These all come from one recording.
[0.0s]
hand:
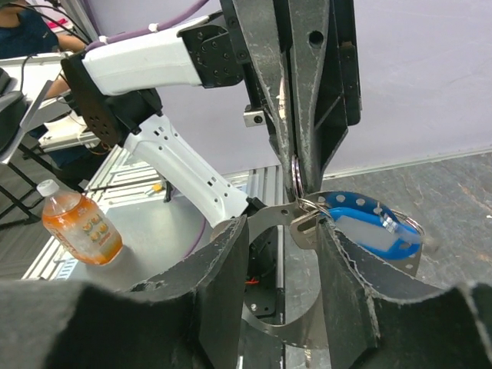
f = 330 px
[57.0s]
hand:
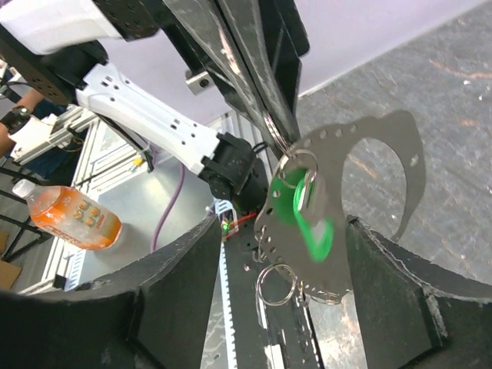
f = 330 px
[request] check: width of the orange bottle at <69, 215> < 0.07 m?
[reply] No.
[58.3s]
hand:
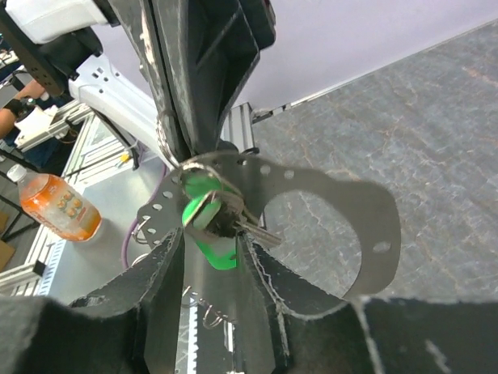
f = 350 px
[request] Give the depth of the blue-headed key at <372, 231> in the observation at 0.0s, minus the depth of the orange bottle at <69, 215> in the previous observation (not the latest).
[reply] -0.473 m.
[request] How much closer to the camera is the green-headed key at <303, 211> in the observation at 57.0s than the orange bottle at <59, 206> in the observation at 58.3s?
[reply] 0.519 m.
